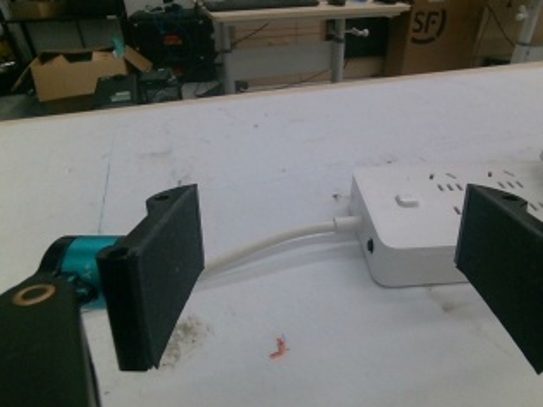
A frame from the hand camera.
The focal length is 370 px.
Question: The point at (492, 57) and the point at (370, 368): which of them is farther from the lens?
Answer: point at (492, 57)

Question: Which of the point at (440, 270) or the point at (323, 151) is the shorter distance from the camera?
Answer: point at (440, 270)

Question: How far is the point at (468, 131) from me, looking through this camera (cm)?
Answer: 37.6

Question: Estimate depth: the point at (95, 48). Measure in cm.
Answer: 253.8

